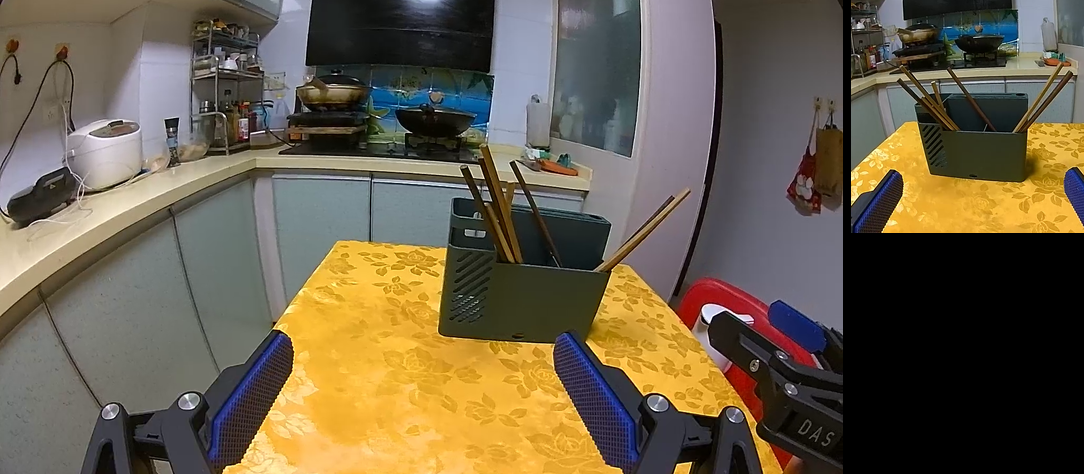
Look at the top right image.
- depth of the point at (1081, 79) (mm): 867
- greater camera distance (the point at (909, 9), the point at (912, 224)): point at (909, 9)
- the point at (1013, 121) z-depth (mm): 374
- the point at (868, 31) range from camera (mm): 1390
- camera-to-point at (1070, 32) distance (mm): 1011
- the point at (1034, 56) depth (mm): 1438
